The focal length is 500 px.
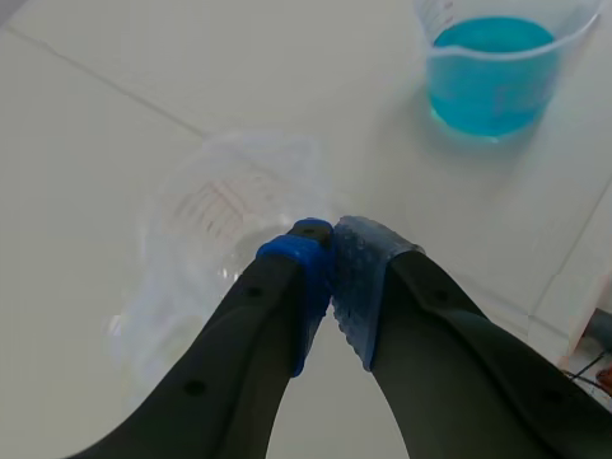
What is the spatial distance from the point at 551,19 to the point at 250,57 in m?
0.211

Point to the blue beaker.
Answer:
(499,34)

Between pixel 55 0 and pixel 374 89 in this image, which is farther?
pixel 55 0

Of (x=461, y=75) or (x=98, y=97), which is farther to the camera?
(x=98, y=97)

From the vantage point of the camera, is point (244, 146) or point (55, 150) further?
point (55, 150)

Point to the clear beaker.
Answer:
[215,215]

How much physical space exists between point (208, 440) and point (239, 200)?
0.286m

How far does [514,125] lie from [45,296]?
13.01 inches

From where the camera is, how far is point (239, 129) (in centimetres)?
36.5

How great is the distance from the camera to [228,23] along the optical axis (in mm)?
411

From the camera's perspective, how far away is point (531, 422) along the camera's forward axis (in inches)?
2.47

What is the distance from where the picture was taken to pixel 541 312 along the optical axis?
0.889ft

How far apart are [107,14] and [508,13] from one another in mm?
344

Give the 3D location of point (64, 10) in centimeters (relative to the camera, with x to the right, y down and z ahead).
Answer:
(-23.2, -21.0, 46.5)

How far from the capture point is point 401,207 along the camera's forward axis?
1.027 ft

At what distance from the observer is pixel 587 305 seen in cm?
26.8

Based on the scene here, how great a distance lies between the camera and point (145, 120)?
389mm

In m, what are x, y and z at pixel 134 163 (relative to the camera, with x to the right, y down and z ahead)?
(-0.131, -0.050, 0.375)

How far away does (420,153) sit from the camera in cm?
32.5
